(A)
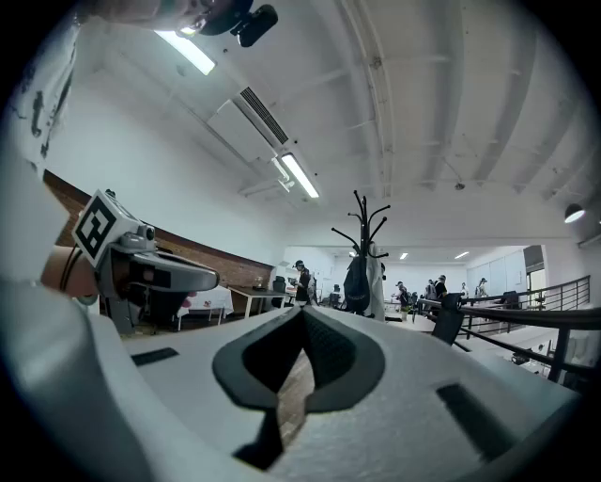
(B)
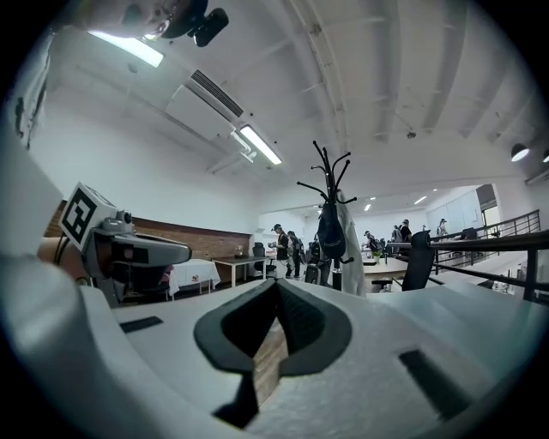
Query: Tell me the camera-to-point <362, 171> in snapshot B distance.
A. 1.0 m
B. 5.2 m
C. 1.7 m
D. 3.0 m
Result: D
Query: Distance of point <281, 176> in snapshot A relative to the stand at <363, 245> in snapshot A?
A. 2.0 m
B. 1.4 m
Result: A
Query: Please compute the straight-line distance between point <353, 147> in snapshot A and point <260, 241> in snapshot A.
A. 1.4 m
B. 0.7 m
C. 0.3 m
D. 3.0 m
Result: D
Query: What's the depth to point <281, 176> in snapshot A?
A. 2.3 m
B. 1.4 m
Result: A
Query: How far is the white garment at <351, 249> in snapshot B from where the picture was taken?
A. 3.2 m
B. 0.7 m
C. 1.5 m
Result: B
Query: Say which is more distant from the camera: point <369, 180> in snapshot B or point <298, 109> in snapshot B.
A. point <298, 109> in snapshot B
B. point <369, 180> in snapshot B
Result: B
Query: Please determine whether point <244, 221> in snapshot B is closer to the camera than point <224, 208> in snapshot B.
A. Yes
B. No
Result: B
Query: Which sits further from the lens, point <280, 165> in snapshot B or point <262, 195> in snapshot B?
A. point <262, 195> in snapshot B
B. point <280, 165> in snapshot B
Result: A
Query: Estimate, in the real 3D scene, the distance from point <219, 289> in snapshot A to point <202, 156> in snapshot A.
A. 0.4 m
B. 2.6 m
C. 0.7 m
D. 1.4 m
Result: B
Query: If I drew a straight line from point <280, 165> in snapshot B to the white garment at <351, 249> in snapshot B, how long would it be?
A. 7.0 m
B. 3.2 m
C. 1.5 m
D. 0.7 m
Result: B
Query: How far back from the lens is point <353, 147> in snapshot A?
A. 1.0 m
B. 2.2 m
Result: B
